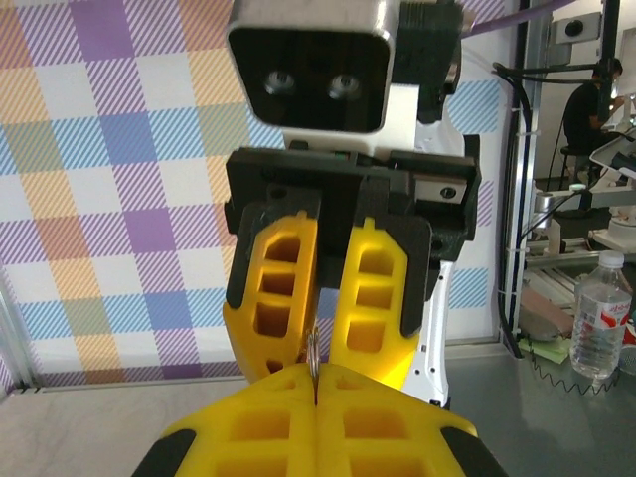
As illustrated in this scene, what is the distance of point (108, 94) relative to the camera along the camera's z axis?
0.671m

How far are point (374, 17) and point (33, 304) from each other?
3.141ft

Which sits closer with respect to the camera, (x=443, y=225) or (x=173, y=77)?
(x=443, y=225)

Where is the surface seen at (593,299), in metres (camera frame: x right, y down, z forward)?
(0.466, 0.099, 0.639)

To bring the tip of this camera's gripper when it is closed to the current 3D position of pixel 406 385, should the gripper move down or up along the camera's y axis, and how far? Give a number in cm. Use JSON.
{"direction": "down", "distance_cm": 13.7}

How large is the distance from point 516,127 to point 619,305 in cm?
33.6

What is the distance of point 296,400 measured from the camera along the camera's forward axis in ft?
0.240

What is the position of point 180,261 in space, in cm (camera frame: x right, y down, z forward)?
(-26.5, 4.4, 78.1)

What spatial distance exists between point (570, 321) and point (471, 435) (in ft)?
2.969

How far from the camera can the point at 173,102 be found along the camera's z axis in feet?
2.217

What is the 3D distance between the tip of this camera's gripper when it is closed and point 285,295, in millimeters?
38

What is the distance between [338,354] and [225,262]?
0.696 m

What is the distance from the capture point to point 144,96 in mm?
672

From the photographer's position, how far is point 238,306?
0.389 ft

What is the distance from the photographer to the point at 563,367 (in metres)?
0.706

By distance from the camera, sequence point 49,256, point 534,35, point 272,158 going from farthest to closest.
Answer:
point 49,256, point 534,35, point 272,158

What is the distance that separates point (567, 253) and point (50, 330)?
4.545 feet

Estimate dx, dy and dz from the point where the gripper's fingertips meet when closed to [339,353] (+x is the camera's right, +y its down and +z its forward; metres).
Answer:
(0.007, -0.003, 0.017)

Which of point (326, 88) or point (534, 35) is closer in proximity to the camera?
point (326, 88)

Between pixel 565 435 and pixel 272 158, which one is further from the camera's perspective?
pixel 565 435

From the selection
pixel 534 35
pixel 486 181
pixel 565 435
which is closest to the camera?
pixel 565 435

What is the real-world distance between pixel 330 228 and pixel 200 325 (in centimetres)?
73.8

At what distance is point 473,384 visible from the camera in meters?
0.699

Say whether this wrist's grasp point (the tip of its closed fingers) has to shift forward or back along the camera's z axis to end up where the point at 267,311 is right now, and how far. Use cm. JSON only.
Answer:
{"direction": "forward", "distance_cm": 2.7}

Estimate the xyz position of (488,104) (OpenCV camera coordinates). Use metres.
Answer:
(0.306, -0.235, 0.674)

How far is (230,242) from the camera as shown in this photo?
76.8 centimetres

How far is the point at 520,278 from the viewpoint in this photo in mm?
753
